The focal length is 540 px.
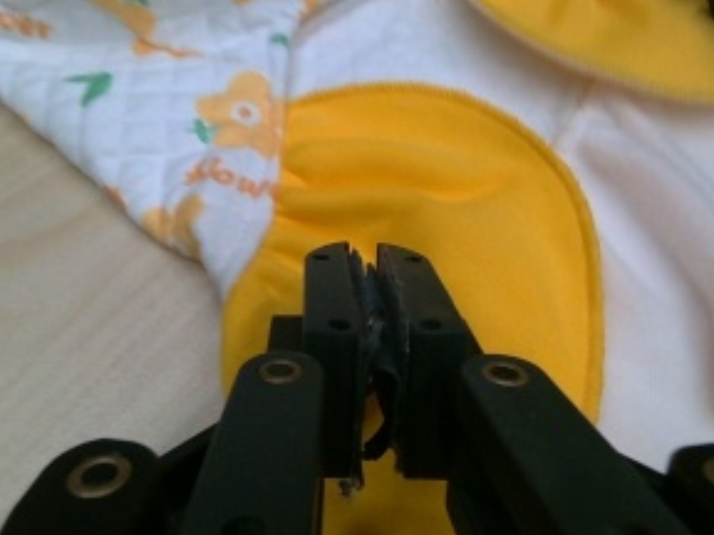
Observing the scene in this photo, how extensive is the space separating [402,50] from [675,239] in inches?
3.78

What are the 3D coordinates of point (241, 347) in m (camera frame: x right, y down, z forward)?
(-0.025, 0.017, 0.113)

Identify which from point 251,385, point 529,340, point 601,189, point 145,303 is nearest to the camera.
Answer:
point 251,385

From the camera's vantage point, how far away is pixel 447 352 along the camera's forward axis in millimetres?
78

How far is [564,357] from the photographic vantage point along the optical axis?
0.10 meters

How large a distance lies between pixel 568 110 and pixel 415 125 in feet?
0.17

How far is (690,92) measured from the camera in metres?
0.16

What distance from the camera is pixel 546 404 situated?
67 millimetres

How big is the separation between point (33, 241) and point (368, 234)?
0.09 metres

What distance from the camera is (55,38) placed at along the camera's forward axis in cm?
15.8

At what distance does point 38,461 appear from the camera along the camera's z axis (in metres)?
0.11

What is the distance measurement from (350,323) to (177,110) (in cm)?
9.7

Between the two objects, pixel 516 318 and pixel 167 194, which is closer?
pixel 516 318

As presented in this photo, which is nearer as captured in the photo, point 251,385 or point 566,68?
point 251,385

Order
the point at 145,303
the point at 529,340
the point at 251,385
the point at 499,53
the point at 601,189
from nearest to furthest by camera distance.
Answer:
the point at 251,385
the point at 529,340
the point at 145,303
the point at 601,189
the point at 499,53

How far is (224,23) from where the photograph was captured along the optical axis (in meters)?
0.16

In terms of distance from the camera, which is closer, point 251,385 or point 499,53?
point 251,385

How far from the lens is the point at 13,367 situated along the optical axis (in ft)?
0.38

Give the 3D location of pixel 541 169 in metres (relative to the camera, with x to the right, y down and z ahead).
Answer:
(0.047, -0.025, 0.142)

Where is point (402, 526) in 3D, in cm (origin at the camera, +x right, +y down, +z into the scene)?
(0.7, 4.3, 8.9)

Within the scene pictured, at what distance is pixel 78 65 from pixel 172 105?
35 mm

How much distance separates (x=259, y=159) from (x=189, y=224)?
2.5cm

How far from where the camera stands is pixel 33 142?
149mm
